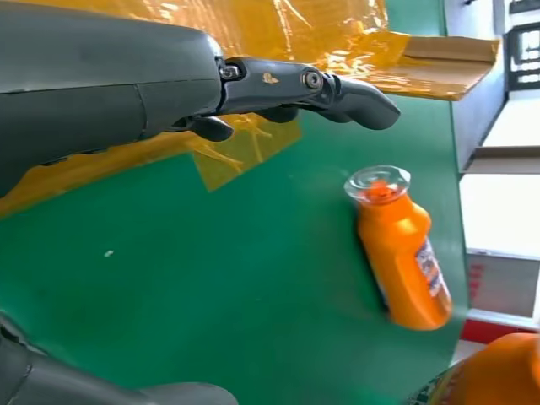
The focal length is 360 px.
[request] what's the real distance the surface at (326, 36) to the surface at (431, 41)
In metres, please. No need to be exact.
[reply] 0.09
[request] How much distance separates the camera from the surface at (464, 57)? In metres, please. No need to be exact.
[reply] 0.26
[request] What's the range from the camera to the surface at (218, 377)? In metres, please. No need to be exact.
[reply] 0.19
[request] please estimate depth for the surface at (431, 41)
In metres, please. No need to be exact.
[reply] 0.27
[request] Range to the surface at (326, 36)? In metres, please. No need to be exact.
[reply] 0.24
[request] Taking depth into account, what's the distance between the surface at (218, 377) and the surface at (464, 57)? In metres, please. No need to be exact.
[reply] 0.27
